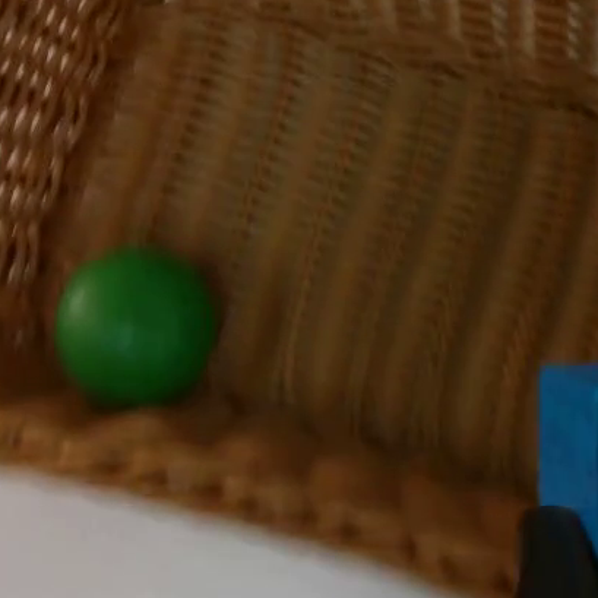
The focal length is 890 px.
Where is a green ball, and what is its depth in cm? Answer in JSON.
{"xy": [136, 325], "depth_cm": 23.4}
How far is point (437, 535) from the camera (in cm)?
21.5
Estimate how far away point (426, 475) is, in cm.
25.8
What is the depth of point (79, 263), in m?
0.275
